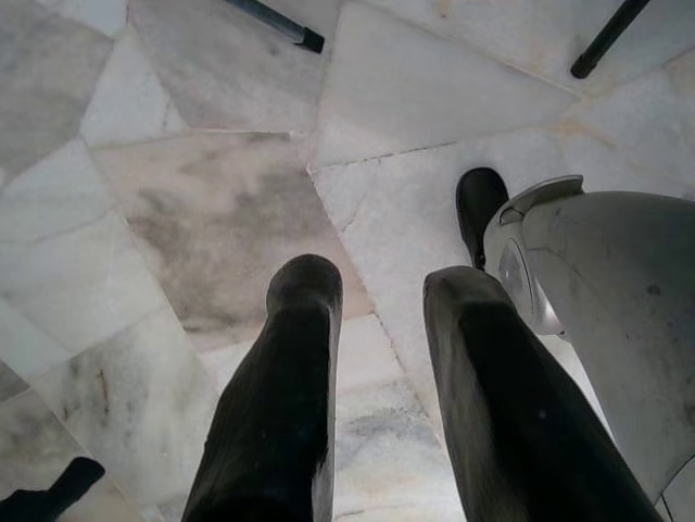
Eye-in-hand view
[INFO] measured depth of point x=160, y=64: 25.1 inches.
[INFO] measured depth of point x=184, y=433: 30.2 inches.
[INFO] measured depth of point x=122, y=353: 29.8 inches.
